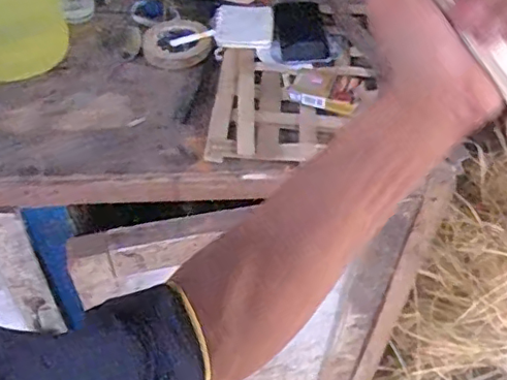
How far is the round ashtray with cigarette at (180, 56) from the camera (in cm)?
81.6
